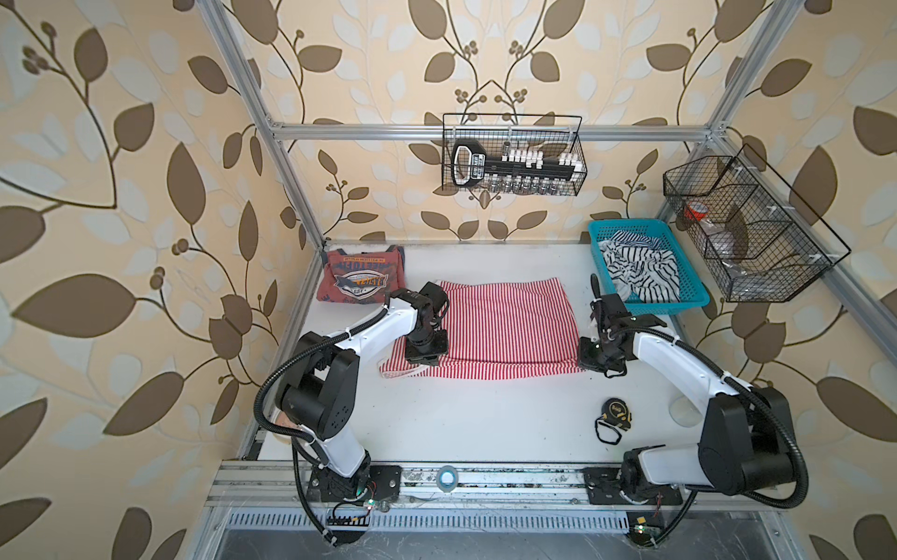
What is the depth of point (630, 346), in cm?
62.7
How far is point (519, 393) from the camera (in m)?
0.897
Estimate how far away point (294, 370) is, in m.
0.484
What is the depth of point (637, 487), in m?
0.686
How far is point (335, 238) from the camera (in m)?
1.266
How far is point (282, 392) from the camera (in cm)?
48.5
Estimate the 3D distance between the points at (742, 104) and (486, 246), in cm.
78.6
